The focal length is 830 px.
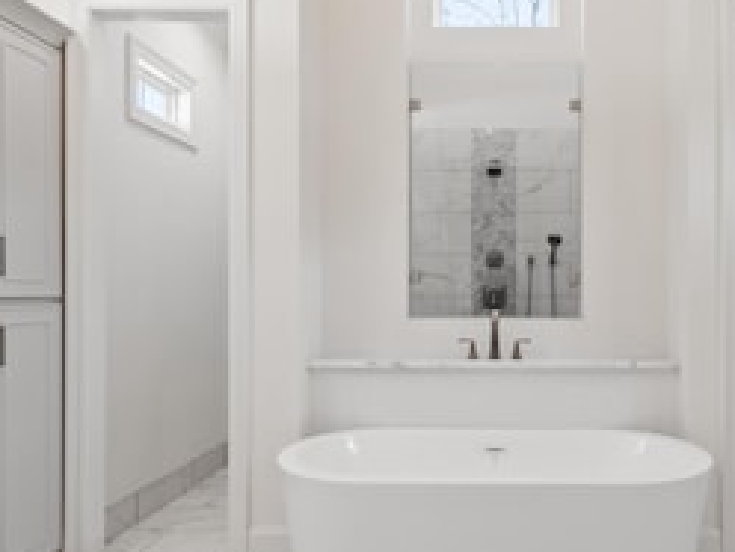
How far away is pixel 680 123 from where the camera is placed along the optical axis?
3390mm

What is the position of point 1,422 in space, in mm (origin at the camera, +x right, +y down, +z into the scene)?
(-1287, 530, 3254)

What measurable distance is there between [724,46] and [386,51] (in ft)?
4.99

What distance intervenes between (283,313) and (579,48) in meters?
1.82

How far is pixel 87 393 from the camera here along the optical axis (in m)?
3.67

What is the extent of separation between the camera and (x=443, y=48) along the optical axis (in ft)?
12.8

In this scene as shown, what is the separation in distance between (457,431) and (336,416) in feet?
1.74

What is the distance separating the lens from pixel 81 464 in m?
3.67

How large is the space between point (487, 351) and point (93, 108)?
1.98 metres

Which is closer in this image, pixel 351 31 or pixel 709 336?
pixel 709 336

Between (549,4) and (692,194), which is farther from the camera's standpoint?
(549,4)

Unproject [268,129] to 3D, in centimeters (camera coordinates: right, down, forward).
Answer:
(-38, -61, 355)

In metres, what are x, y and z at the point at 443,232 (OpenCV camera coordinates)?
(0.38, -0.20, 3.90)

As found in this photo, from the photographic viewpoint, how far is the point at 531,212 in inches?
151

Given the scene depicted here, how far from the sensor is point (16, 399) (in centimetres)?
334

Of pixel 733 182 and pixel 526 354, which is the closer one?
pixel 733 182

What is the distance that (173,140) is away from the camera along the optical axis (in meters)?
4.80

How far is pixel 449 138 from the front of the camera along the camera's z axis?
12.8ft

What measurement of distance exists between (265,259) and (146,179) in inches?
48.5

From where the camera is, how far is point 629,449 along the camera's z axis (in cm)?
323

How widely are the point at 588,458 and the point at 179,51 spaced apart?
3.17 m
